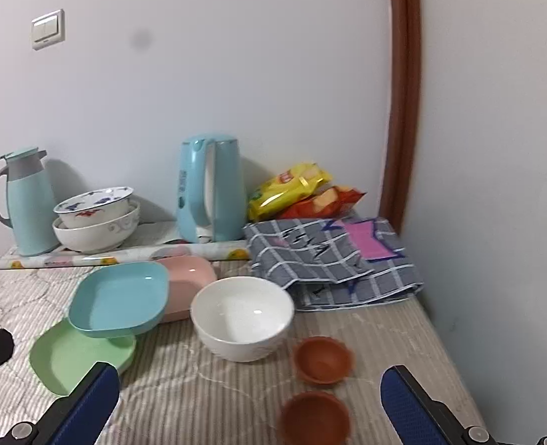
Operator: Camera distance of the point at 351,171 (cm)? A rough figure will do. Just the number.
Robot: 73
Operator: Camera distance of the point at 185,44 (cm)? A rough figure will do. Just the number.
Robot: 56
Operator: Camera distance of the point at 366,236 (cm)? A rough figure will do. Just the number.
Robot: 52
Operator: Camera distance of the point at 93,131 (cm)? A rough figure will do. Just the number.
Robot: 60
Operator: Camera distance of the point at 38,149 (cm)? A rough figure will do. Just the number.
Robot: 58
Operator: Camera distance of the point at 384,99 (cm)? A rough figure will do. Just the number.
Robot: 66
